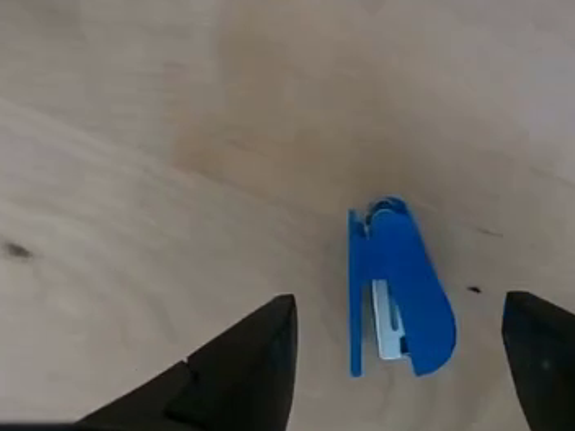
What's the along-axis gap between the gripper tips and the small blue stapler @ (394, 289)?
That'd be 0.006 m.

